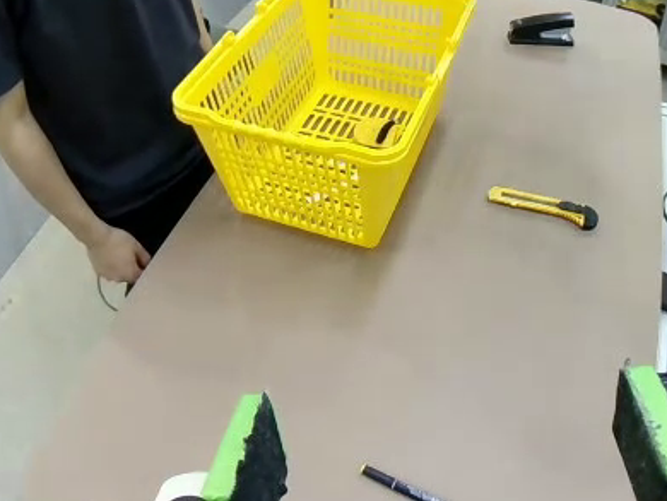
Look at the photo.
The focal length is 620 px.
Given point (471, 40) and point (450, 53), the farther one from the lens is point (471, 40).
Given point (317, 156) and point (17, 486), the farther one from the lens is point (17, 486).
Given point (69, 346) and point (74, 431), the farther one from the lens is point (69, 346).
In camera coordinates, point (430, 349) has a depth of 25.4 inches.
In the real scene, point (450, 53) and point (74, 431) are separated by 23.0 inches, point to point.
